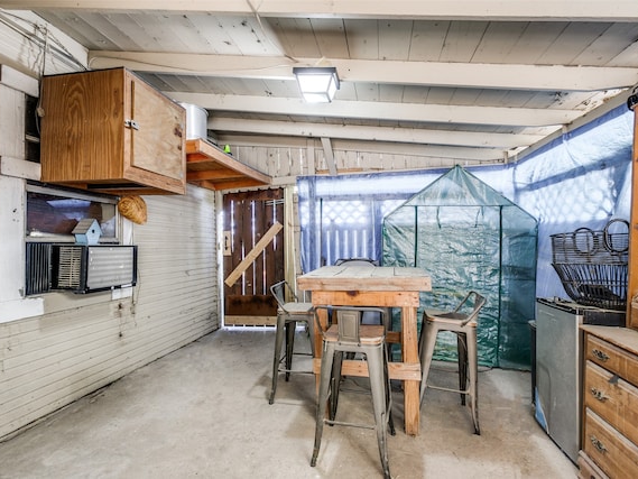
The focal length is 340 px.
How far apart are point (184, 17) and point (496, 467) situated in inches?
131

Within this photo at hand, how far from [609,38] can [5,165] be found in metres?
3.73

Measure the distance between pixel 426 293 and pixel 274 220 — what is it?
2.40m

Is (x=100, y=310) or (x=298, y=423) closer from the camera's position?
(x=298, y=423)

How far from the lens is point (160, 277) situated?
3.83 meters

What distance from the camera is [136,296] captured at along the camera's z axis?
345 centimetres

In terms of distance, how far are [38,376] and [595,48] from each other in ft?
14.0

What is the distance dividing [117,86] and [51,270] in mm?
1379

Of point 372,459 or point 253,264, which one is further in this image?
point 253,264

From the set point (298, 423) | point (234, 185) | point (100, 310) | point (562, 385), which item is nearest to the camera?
point (562, 385)

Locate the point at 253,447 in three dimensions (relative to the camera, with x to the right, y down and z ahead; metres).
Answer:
(-0.41, 1.30, 2.17)

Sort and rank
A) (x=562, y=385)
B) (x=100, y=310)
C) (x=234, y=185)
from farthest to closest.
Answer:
(x=234, y=185), (x=100, y=310), (x=562, y=385)

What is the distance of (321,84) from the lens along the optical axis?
8.01ft

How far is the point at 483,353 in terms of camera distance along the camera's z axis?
3.39 meters

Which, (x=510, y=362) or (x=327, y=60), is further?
(x=510, y=362)

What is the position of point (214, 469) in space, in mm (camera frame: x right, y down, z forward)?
(-593, 1309, 1966)

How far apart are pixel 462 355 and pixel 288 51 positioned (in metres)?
2.60

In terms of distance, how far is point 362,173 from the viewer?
14.4ft

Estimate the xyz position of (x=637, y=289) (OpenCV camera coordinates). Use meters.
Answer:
(1.65, 0.26, 1.76)

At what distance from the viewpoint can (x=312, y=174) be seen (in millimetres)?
4708

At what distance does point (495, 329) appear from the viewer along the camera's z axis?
3.38 meters

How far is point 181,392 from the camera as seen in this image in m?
2.97

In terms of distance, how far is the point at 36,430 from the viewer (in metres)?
2.36
